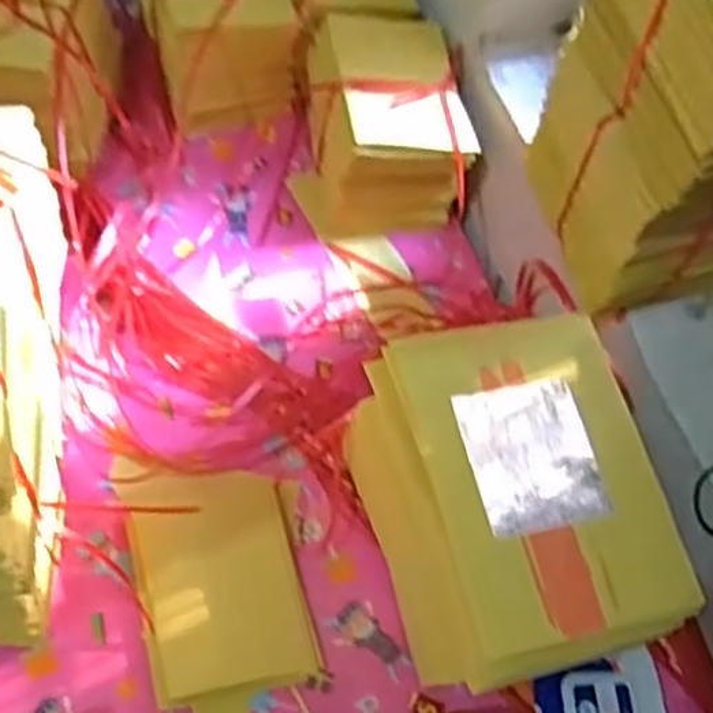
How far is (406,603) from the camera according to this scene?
0.669 metres

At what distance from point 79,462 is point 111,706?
205 mm

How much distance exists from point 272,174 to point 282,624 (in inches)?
18.63

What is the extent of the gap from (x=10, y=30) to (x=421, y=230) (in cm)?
41.4

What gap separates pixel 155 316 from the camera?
0.809 meters

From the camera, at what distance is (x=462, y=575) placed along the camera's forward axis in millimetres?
580

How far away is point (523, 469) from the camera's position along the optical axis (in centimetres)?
60.6

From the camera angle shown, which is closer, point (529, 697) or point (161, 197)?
point (529, 697)

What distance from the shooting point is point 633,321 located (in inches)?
28.81

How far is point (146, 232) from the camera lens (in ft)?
2.775

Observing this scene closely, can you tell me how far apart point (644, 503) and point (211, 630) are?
32.8 centimetres

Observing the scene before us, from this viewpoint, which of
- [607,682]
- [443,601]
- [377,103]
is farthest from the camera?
[377,103]

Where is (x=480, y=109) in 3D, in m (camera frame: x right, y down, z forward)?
(0.117, -0.231, 0.895)

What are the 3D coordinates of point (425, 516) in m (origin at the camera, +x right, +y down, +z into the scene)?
(0.048, 0.114, 0.607)

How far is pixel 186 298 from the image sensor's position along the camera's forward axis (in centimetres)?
82.9

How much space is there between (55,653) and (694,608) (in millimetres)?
469

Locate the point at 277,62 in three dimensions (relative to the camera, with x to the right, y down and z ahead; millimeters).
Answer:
(-78, -277, 892)

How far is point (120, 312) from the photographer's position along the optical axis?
800 mm

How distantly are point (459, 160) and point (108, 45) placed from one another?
0.377m

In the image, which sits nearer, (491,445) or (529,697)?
(491,445)

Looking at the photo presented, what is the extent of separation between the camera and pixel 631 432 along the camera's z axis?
63.2 centimetres

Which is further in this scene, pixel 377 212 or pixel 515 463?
pixel 377 212

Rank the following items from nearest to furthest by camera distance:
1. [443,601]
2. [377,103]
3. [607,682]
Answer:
1. [443,601]
2. [607,682]
3. [377,103]
